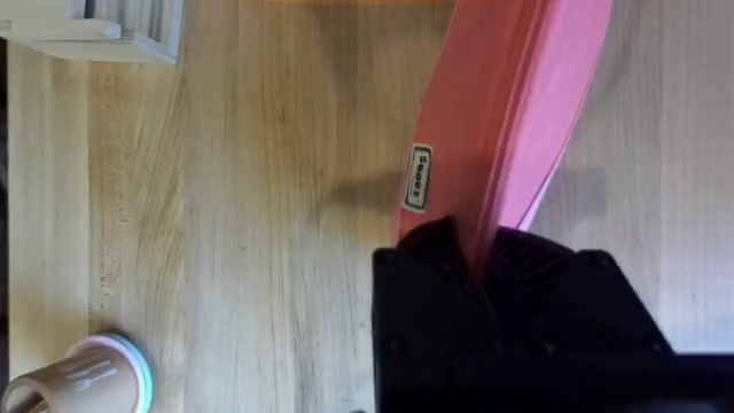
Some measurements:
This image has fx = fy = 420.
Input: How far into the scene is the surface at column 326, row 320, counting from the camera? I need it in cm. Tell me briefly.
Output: The depth is 29.4 centimetres.
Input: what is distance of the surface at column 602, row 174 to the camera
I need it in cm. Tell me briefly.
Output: 25.2 centimetres from the camera.
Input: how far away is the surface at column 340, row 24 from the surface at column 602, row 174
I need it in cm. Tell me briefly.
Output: roughly 19.8 centimetres
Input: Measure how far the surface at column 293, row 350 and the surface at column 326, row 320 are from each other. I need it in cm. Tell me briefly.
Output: 3.4 centimetres or so.
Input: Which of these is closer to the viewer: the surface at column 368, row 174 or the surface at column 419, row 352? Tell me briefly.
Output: Closer: the surface at column 419, row 352
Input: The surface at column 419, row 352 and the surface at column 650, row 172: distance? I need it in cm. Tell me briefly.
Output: Straight line: 21.9 centimetres.
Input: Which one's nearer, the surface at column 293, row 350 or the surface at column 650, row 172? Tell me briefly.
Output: Looks like the surface at column 650, row 172.
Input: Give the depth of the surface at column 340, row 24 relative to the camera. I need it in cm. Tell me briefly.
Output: 29.2 centimetres.
